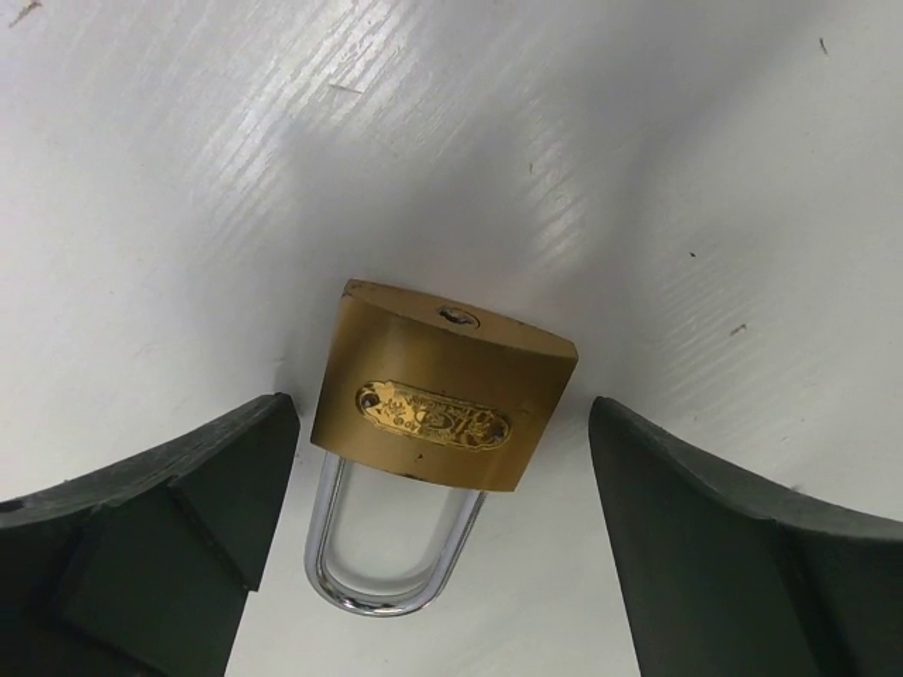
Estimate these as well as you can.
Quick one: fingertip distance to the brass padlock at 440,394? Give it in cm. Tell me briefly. Right now, the brass padlock at 440,394 is 2.0 centimetres from the gripper tips.
